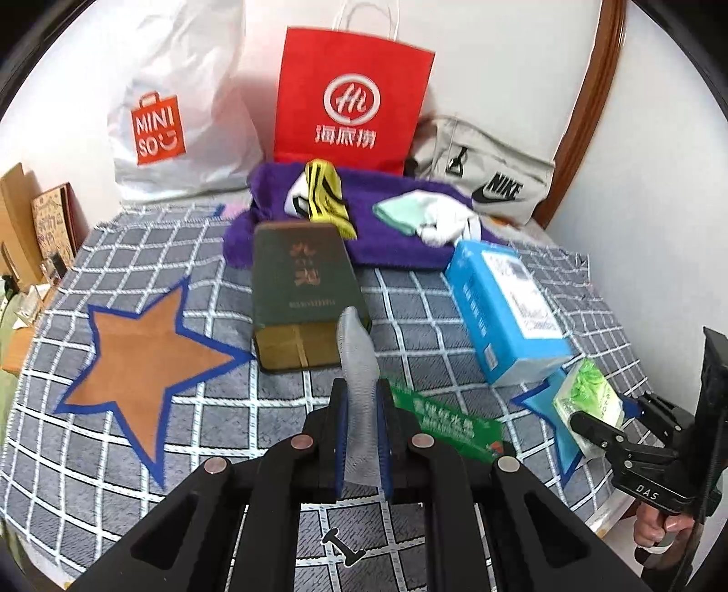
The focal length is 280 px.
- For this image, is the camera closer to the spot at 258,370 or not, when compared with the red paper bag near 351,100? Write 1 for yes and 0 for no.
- 1
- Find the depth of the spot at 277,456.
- 6.7 centimetres.
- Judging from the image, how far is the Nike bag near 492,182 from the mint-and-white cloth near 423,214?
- 19.6 centimetres.
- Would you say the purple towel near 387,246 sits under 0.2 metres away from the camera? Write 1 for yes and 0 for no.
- 0
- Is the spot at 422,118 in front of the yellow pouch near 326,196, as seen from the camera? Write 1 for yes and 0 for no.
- 0
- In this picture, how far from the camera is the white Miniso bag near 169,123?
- 22.7 centimetres.
